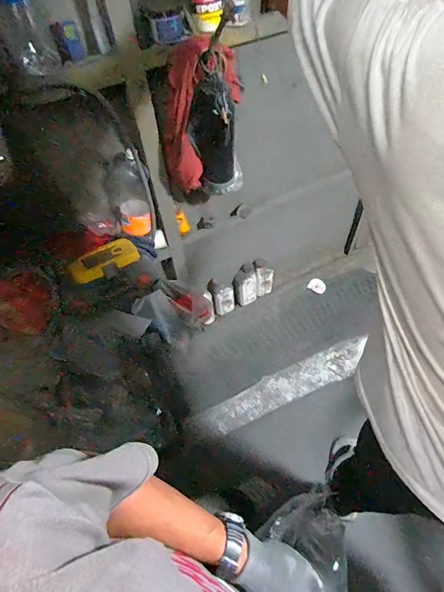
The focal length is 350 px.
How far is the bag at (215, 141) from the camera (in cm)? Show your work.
Endpoints: (206, 72), (218, 195)
True size ≈ 32.8 cm
Size in pixels = √((218 - 206)² + (195 - 72)²) = 124 px
Distance from the camera = focal length · true size / size in pixels = 350 · 32.8 / 124 = 92.6 cm
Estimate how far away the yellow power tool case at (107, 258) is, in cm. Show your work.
Endpoints: (70, 275), (136, 246)
True size ≈ 20.6 cm
Size in pixels = √((136 - 70)² + (275 - 246)²) = 72 px
Distance from the camera = focal length · true size / size in pixels = 350 · 20.6 / 72 = 100.1 cm
